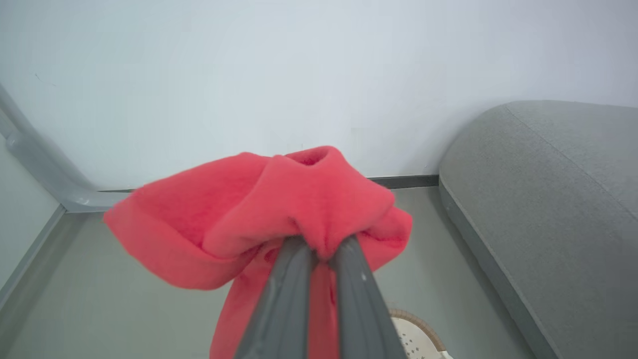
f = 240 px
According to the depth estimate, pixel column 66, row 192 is four hundred seventy millimetres from the camera.
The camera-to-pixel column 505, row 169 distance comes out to four hundred sixty-two millimetres.
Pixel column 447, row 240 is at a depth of six hundred forty-four millimetres.
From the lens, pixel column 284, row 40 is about four hundred three millimetres away.
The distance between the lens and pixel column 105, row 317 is four hundred twenty-four millimetres.
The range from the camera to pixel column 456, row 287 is five hundred fifty-seven millimetres.
